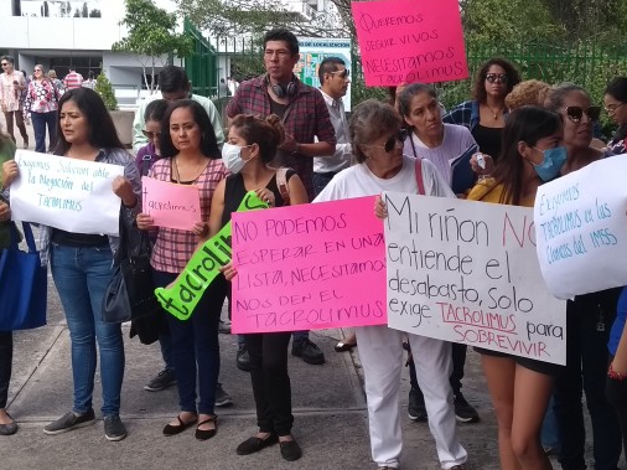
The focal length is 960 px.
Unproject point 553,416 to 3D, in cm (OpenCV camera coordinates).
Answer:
(116, 87, 454)

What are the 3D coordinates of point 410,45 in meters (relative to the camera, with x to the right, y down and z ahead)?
(0.65, -1.26, 6.38)

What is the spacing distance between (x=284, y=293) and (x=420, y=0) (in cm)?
268

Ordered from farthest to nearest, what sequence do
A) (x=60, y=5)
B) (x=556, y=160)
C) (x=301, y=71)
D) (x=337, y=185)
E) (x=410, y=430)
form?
(x=60, y=5) → (x=301, y=71) → (x=410, y=430) → (x=337, y=185) → (x=556, y=160)

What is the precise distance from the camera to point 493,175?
380cm

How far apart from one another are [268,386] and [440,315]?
3.91ft

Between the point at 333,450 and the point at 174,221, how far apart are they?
1436mm

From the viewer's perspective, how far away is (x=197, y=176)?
16.3 feet

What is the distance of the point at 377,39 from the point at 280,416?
2779 mm

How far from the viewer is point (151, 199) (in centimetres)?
493

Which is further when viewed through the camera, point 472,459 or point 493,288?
point 472,459

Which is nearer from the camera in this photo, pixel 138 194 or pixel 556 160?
pixel 556 160

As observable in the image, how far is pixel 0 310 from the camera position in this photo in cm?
514

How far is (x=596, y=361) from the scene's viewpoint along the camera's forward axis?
4038 mm

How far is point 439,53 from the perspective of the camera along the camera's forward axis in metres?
6.35

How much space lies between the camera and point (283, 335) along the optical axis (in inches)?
188

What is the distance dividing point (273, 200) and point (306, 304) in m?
0.59

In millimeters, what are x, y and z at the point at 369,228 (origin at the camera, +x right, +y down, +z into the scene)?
(255, -28, 4316)

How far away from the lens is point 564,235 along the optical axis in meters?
2.93

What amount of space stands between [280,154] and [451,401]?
2274 mm

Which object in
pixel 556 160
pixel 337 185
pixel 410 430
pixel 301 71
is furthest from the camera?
pixel 301 71

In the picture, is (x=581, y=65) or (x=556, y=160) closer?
(x=556, y=160)

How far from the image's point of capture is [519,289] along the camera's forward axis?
3.74m
